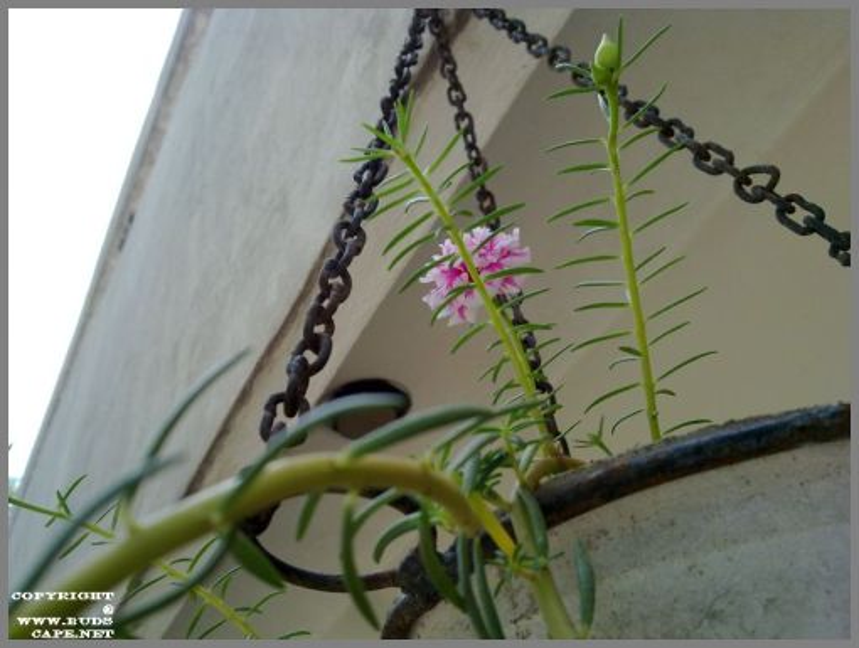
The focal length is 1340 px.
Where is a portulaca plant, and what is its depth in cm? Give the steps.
Position in the image: (465, 436)
Opposite edges: (16, 633), (667, 154)
Size in pixels = sqrt((667 - 16)^2 + (633 - 154)^2) = 808 px
True size ≈ 20.3 cm
Depth = focal length * true size / size in pixels = 1340 * 20.3 / 808 = 33.7 cm
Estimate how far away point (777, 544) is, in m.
0.317
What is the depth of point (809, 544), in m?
0.315
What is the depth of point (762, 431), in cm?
32.4
